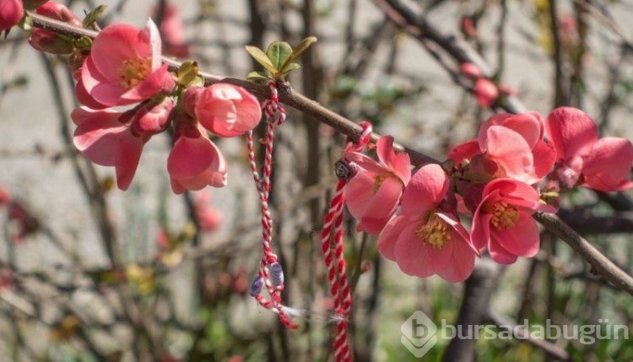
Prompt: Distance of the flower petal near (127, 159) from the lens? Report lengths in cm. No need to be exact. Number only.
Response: 43

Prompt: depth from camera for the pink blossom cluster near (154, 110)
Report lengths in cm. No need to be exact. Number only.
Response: 41

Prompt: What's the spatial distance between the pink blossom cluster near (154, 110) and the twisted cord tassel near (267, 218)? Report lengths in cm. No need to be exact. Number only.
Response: 7

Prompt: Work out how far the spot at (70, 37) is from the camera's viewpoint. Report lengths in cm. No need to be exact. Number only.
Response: 43

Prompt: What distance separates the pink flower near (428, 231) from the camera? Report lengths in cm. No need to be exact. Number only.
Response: 44

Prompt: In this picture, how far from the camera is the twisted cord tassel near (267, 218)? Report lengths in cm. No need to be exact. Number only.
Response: 45

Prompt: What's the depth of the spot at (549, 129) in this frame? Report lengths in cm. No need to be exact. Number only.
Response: 47

